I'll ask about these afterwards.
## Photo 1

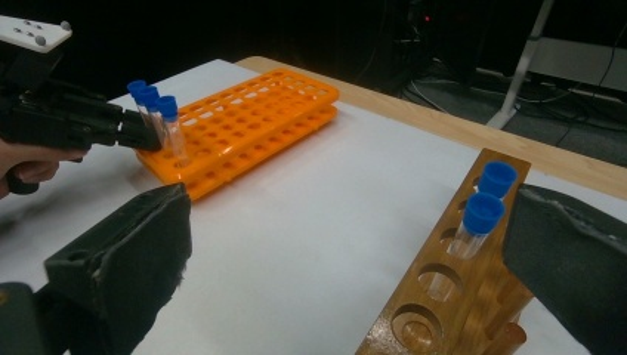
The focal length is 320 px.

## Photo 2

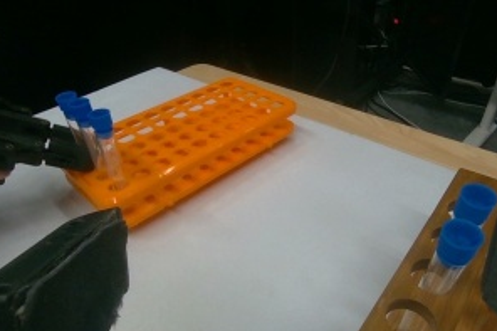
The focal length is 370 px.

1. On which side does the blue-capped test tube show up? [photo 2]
Left
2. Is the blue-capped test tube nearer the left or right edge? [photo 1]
Left
